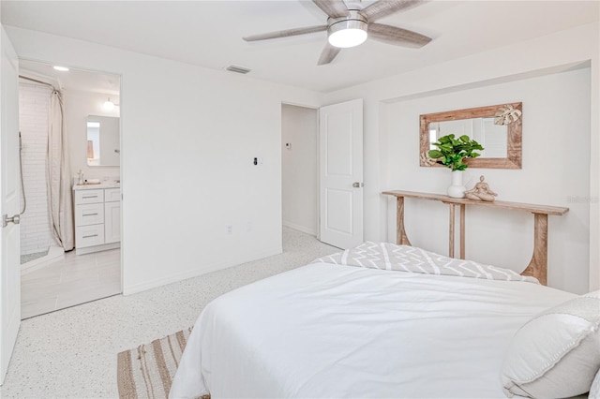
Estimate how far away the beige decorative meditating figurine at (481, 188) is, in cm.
315.6
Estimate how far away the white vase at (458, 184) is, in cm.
334.9
